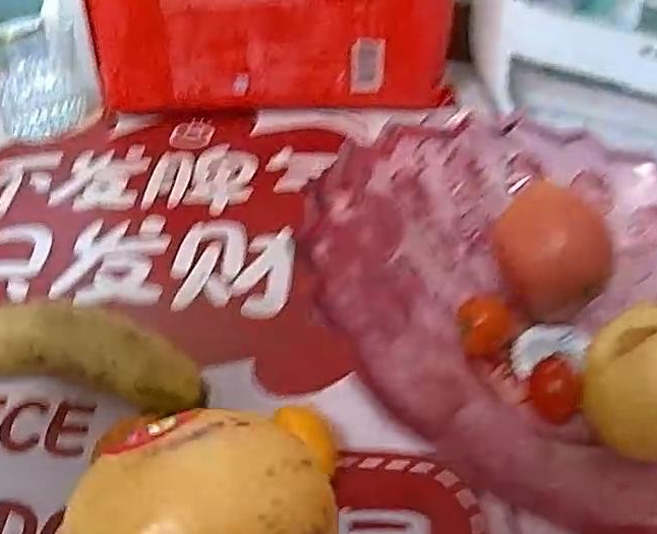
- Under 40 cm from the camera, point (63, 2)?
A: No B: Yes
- A
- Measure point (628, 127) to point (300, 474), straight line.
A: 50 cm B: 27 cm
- A
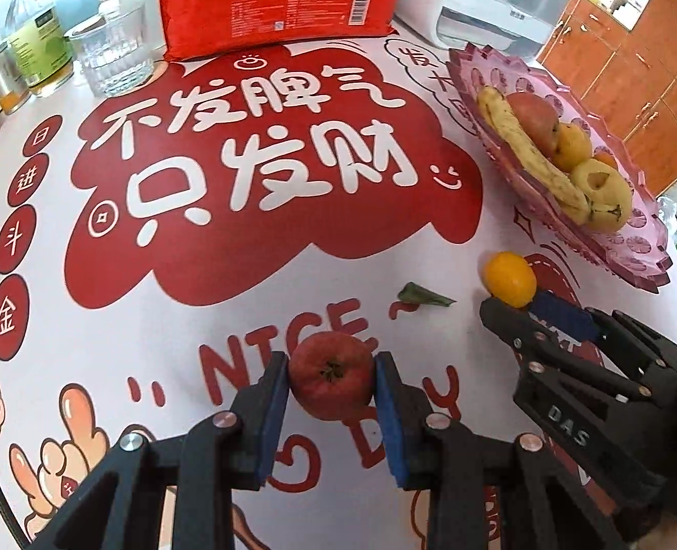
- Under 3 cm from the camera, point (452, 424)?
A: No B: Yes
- A
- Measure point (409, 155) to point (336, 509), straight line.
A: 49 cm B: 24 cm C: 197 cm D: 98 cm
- B
